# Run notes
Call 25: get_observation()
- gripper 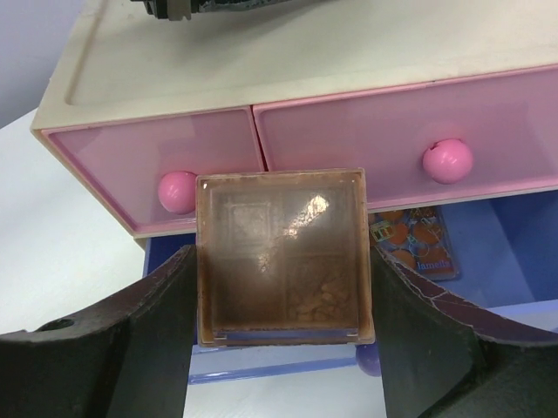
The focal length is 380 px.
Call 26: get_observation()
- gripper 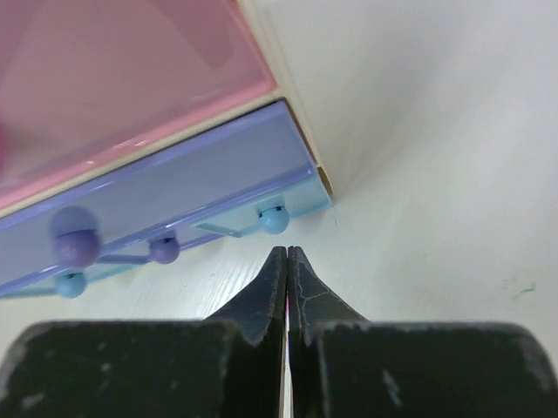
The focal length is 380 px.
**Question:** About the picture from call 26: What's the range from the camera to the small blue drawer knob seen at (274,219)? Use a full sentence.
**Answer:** Along the camera's viewing axis, the small blue drawer knob seen at (274,219) is 21.6 centimetres out.

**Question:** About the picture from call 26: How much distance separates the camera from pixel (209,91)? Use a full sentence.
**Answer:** The camera sees pixel (209,91) at a depth of 10.3 centimetres.

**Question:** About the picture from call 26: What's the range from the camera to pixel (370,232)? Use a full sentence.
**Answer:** Relative to the camera, pixel (370,232) sits at a depth of 25.4 centimetres.

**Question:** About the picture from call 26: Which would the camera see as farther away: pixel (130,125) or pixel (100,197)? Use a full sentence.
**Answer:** Of pixel (130,125) and pixel (100,197), the one sitting further away is pixel (100,197).

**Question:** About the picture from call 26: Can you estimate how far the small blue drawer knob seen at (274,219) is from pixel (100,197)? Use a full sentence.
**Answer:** As the crow flies, pixel (100,197) to the small blue drawer knob seen at (274,219) is 10.5 centimetres.

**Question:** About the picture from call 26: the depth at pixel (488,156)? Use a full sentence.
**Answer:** In camera coordinates, pixel (488,156) has a depth of 24.3 centimetres.

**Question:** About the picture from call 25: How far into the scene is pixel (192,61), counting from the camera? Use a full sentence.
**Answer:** Relative to the camera, pixel (192,61) sits at a depth of 14.7 centimetres.

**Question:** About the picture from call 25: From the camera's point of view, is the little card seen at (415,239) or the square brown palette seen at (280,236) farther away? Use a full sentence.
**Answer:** Between the little card seen at (415,239) and the square brown palette seen at (280,236), the one that lies farther from the camera is the little card.

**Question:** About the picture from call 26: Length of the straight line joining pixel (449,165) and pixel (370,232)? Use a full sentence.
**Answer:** As the crow flies, pixel (449,165) to pixel (370,232) is 6.9 centimetres.

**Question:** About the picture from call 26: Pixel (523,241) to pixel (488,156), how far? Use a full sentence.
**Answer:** The vector from pixel (523,241) to pixel (488,156) has a length of 5.9 centimetres.

